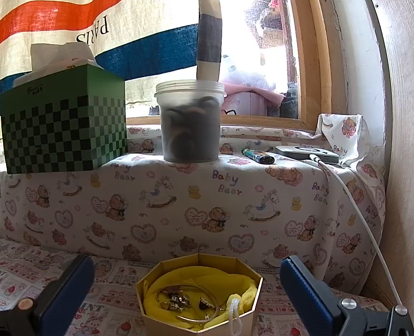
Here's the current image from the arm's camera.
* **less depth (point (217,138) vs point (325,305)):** point (325,305)
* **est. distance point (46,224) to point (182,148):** 25 cm
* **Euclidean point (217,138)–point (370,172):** 23 cm
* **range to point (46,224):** 28 cm
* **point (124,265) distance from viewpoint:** 27 cm
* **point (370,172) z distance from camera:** 26 cm
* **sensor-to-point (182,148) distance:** 28 cm
